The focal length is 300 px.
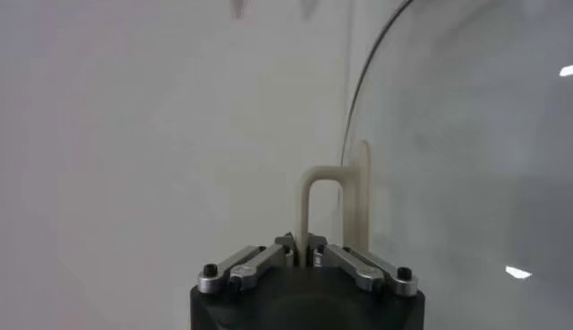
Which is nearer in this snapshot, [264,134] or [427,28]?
[427,28]

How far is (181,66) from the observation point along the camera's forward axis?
53.9 cm

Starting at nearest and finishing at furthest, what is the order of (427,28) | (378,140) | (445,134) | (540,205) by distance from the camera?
1. (540,205)
2. (445,134)
3. (427,28)
4. (378,140)

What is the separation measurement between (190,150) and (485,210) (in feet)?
1.546

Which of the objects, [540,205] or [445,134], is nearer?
[540,205]

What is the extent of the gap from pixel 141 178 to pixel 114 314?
0.270 m

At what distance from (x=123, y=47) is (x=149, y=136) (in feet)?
0.546

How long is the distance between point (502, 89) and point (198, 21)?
0.502m

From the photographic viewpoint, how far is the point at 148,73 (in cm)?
53.6

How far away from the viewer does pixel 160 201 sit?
0.552 m

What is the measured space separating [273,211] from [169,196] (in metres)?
0.197

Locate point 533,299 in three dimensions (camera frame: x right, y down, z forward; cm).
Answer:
(15.2, 8.3, 18.1)

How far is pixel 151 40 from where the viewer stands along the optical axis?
0.533 meters

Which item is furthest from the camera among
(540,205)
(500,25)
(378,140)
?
(378,140)

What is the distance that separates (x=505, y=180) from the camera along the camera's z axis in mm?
205

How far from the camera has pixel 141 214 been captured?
0.552 m

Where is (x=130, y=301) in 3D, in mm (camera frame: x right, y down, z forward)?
(-303, 260, 561)

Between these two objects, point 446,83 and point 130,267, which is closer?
point 446,83

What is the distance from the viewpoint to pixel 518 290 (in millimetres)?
191

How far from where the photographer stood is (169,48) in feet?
1.759

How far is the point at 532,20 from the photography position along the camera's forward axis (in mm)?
190

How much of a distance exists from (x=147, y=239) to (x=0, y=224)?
10.55 inches

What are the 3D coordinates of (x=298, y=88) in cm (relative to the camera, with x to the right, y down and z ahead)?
(2.0, -14.7, 55.6)
